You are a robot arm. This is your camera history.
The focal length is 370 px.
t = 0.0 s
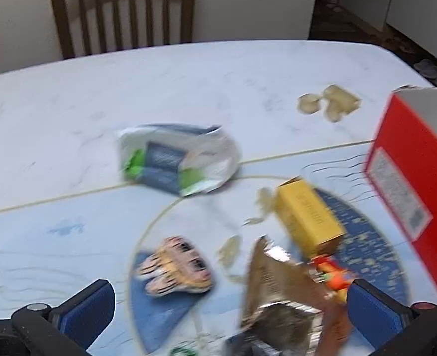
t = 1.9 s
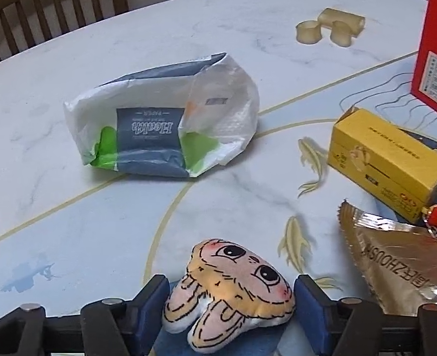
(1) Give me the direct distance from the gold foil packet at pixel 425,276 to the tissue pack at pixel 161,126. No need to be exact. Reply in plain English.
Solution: The distance from the gold foil packet at pixel 425,276 to the tissue pack at pixel 161,126 is 16 cm.
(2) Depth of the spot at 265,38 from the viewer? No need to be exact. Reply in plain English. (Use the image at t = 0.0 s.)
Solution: Seen from the camera, the spot at 265,38 lies at a depth of 141 cm.
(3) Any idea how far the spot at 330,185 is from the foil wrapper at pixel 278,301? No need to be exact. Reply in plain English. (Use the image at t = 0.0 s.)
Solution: Measured in 3D, the distance from the spot at 330,185 to the foil wrapper at pixel 278,301 is 18 cm.
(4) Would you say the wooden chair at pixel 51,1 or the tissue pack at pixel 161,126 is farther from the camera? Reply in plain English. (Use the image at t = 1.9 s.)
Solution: Of the wooden chair at pixel 51,1 and the tissue pack at pixel 161,126, the one sitting further away is the wooden chair.
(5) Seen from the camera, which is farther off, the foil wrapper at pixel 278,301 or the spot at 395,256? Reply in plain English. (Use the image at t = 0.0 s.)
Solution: Measured from the camera, the farther of the foil wrapper at pixel 278,301 and the spot at 395,256 is the spot at 395,256.
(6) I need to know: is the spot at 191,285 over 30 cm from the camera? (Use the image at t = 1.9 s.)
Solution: No.
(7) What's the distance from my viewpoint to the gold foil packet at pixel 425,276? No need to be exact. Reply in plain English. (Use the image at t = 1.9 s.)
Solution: The estimated depth of the gold foil packet at pixel 425,276 from the camera is 13 cm.
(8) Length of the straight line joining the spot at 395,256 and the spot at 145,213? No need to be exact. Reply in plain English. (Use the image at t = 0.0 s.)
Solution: A straight line from the spot at 395,256 to the spot at 145,213 would be 25 cm long.
